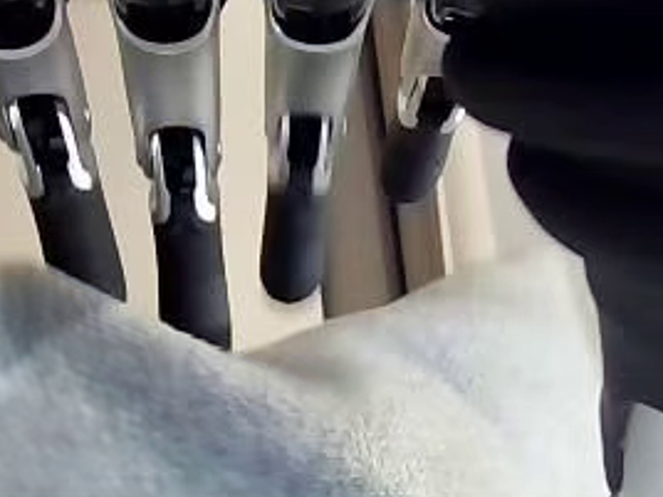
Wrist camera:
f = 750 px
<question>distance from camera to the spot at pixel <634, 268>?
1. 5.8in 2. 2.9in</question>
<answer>2</answer>
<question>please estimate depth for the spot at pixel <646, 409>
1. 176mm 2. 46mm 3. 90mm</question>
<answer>3</answer>
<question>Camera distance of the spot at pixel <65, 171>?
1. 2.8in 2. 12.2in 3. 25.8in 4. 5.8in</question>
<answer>4</answer>
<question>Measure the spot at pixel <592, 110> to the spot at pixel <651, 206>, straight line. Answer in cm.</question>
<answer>1.2cm</answer>
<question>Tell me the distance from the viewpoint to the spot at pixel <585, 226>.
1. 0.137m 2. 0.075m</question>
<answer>2</answer>
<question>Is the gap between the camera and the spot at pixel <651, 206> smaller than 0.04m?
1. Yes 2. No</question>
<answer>2</answer>
